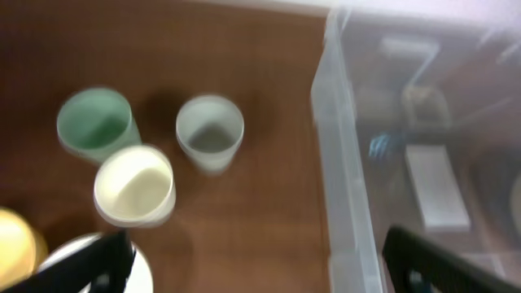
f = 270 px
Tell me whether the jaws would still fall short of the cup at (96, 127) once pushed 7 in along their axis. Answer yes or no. Yes.
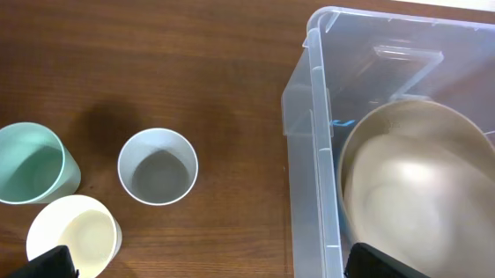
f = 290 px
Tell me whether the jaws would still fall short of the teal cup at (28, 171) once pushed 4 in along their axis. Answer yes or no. Yes.
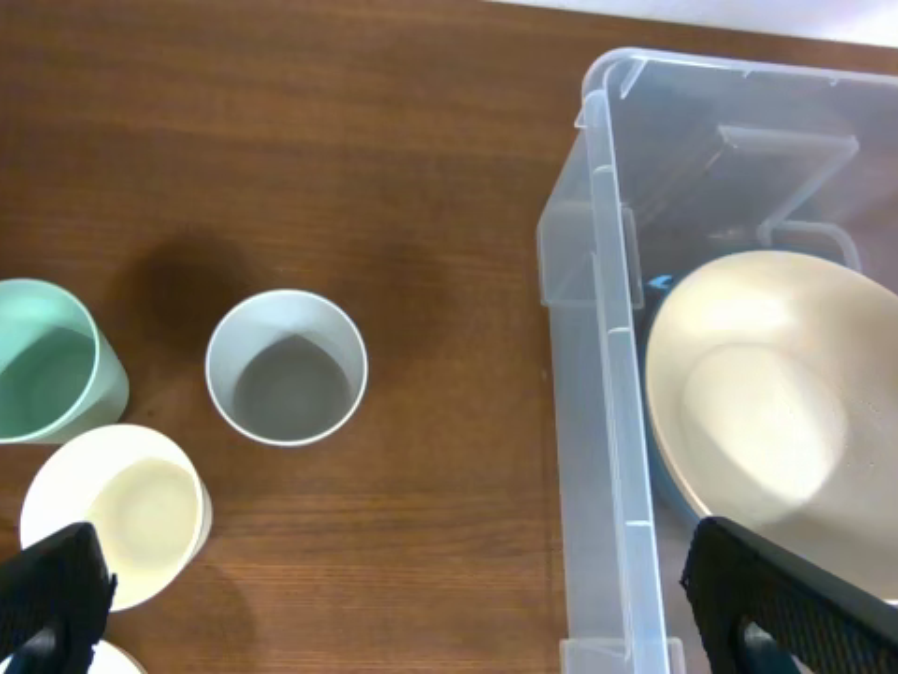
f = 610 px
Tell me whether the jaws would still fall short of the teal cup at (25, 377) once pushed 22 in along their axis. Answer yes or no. No.
